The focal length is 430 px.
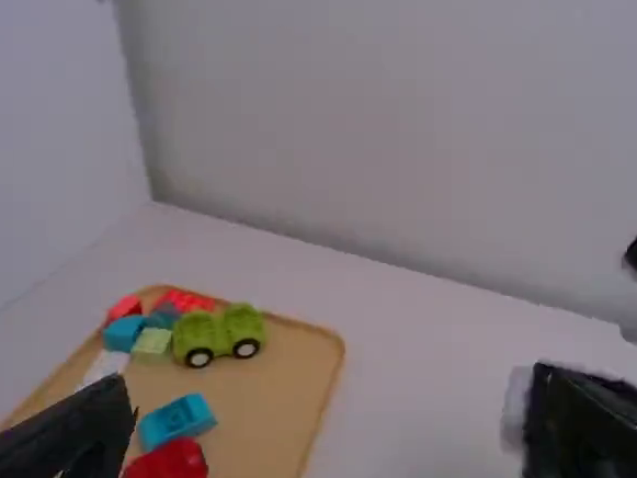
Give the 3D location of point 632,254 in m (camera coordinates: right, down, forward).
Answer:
(0.138, 0.007, 0.181)

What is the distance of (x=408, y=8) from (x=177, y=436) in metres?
0.490

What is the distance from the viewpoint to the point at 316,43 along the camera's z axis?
52.2cm

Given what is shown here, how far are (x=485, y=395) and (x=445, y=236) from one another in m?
0.230

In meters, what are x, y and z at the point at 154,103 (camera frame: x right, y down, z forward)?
(-0.247, -0.204, 0.654)

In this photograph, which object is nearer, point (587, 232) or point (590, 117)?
point (590, 117)

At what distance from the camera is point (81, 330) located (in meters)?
0.495

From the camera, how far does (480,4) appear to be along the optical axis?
0.440m

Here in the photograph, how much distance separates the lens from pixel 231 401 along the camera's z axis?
424 millimetres

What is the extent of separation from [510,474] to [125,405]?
398 mm

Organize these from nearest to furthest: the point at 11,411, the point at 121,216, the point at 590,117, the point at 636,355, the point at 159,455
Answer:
the point at 159,455 < the point at 11,411 < the point at 590,117 < the point at 636,355 < the point at 121,216

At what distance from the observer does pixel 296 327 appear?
0.508 meters

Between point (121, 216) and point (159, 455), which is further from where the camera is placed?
point (121, 216)

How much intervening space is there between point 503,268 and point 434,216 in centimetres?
12.4

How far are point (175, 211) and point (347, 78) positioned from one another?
35.8cm

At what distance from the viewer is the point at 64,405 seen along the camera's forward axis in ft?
0.255

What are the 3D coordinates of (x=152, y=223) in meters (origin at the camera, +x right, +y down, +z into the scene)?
(-0.257, -0.025, 0.677)

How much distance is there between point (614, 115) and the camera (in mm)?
448

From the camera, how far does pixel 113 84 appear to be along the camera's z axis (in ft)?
1.949

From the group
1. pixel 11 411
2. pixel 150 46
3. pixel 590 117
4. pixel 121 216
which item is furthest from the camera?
pixel 121 216

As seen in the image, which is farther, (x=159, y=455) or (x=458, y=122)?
(x=458, y=122)

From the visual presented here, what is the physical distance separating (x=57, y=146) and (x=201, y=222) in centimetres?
22.0

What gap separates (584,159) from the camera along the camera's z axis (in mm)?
481
